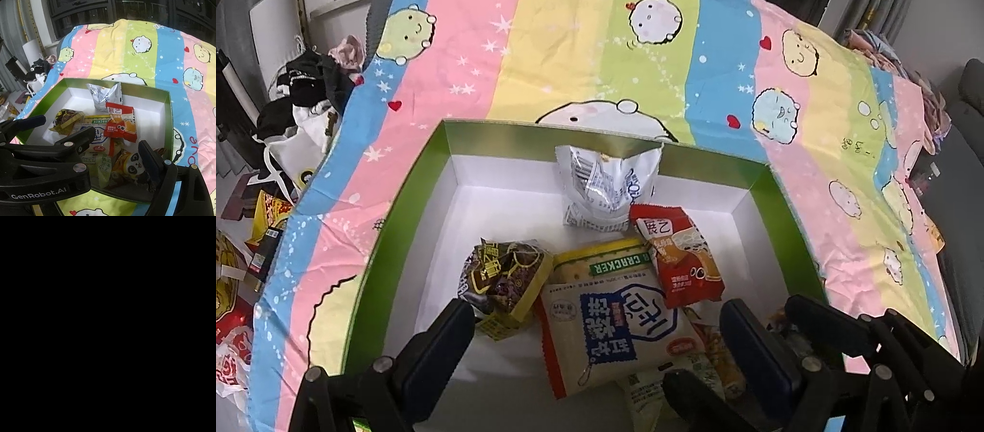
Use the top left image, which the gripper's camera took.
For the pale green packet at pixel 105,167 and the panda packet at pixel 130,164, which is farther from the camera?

pale green packet

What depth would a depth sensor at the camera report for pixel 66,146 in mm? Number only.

66

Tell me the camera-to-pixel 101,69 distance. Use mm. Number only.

383

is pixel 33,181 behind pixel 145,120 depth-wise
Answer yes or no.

no

